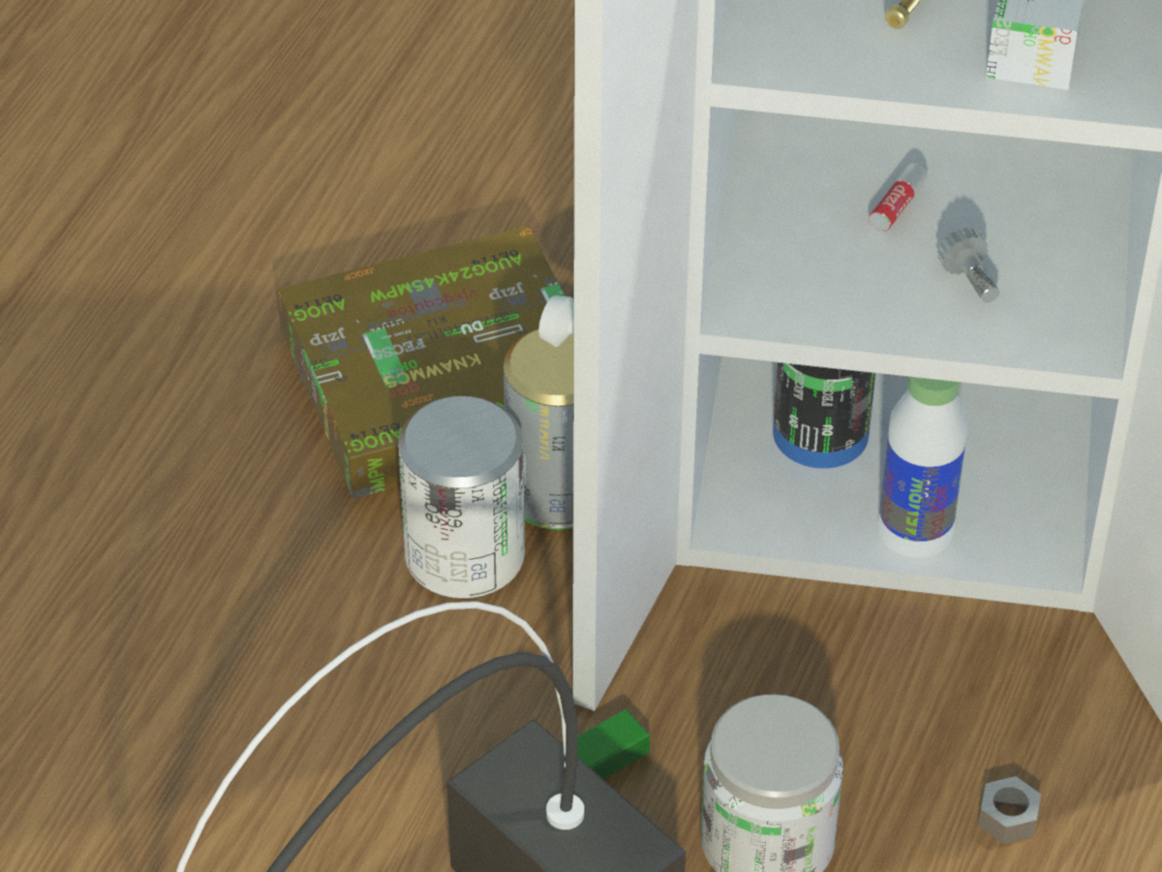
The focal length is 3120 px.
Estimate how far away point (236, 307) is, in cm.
208.5
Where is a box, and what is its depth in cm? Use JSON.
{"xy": [411, 340], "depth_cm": 201.1}
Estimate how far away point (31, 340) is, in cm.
206.4
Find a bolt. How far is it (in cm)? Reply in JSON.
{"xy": [968, 261], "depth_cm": 179.8}
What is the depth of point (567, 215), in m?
2.147
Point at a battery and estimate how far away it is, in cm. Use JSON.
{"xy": [898, 197], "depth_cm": 184.2}
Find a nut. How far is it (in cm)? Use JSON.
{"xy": [1011, 796], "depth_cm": 180.6}
